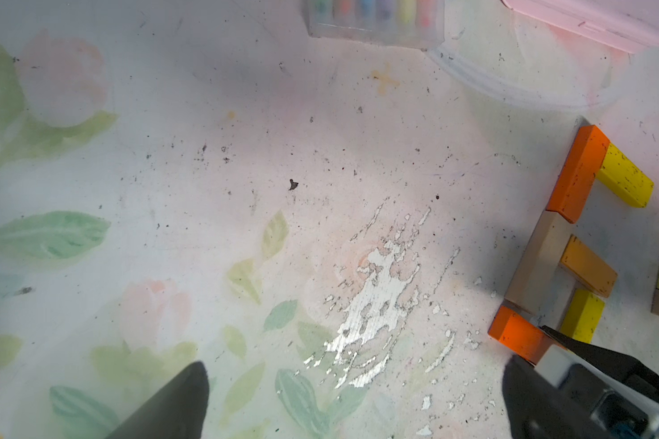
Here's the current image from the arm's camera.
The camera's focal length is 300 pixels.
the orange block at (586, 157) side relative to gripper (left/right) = right
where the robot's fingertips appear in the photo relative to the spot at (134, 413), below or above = above
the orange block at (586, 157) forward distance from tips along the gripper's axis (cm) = 20.7
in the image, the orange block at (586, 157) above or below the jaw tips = above
